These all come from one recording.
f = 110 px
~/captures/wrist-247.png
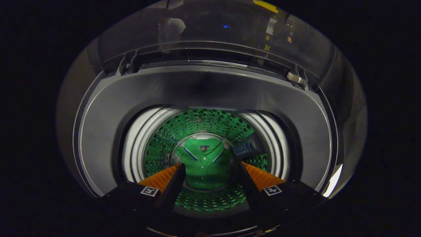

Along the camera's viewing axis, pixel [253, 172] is 116 millimeters out.
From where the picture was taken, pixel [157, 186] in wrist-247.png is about 78 millimeters away.
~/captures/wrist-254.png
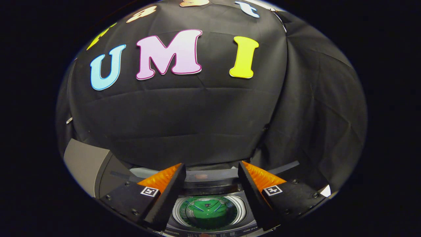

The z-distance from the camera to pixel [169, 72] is 475 millimeters.
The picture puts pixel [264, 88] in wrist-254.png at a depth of 628 millimeters.
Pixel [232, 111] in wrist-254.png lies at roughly 693 millimeters from the camera.
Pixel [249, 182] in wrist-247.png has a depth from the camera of 92 millimeters.
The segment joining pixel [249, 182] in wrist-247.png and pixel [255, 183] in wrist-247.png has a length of 6 millimeters.
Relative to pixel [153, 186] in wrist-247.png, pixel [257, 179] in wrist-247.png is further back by 20 millimeters.
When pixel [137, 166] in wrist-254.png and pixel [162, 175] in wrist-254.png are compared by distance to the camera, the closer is pixel [162, 175] in wrist-254.png.
